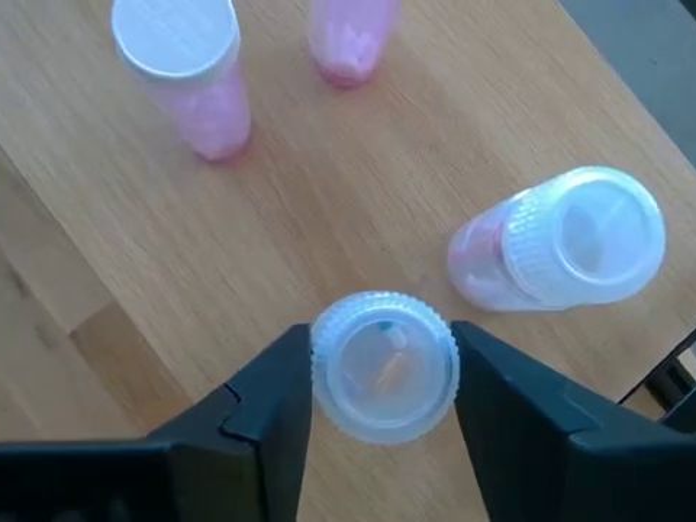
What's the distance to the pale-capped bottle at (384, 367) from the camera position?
99 mm

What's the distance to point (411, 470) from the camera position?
299 mm

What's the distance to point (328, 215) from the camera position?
161 mm

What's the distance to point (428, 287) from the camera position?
164 mm

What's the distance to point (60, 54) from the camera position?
295 mm

